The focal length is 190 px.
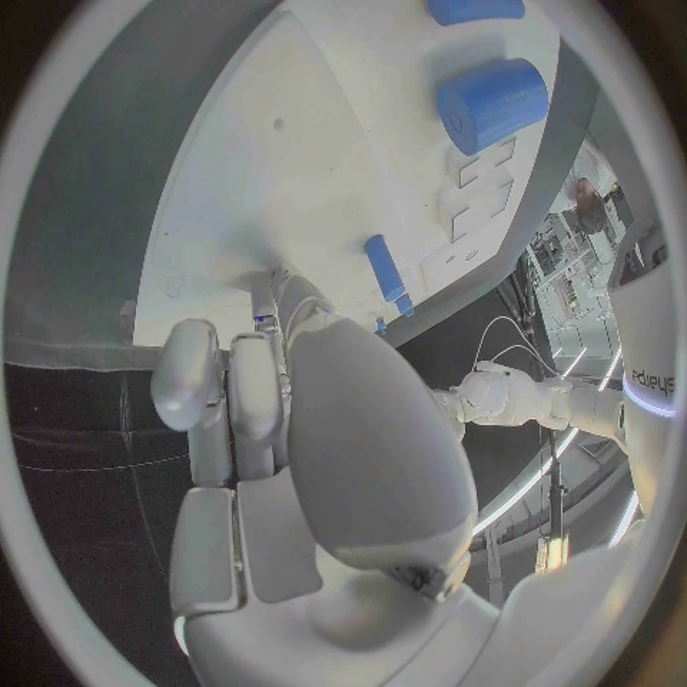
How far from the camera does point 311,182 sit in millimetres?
92

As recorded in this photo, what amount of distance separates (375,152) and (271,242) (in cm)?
7.9

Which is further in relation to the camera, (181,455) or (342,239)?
(181,455)

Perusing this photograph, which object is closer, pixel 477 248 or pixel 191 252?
pixel 191 252

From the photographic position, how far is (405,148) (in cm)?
8.7

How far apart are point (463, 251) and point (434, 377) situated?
58.1cm

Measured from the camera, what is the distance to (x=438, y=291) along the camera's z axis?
1.121ft

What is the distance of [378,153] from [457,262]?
0.216 meters

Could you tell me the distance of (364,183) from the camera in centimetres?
10.4

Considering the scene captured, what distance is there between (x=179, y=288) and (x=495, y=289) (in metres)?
0.916

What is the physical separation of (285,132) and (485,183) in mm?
149

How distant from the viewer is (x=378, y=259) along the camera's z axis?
0.440 ft

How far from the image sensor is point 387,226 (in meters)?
0.145

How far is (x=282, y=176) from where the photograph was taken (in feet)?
0.273

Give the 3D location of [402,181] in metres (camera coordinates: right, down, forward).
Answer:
(0.045, -0.088, 0.109)

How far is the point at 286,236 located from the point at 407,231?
10.7 cm

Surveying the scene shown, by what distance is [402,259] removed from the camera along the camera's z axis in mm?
198

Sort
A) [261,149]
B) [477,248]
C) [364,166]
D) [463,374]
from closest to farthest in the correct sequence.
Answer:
[261,149] < [364,166] < [477,248] < [463,374]

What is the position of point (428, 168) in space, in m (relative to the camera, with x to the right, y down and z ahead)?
(0.063, -0.096, 0.103)

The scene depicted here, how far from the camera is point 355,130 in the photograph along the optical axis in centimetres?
7.4

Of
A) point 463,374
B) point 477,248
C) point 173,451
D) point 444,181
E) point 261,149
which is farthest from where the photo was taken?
point 463,374

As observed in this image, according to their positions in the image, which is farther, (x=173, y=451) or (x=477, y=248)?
(x=173, y=451)

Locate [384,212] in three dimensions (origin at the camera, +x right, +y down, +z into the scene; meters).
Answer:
(0.036, -0.078, 0.130)
